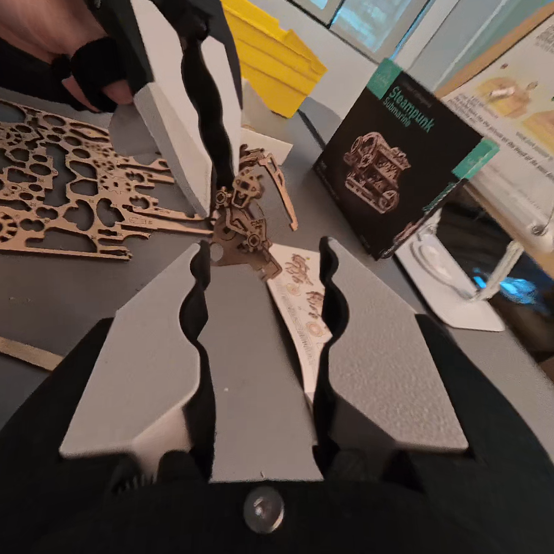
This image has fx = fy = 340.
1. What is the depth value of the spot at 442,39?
292.3 cm
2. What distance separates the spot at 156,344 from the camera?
8.4 cm
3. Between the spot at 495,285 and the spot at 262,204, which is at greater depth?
the spot at 495,285
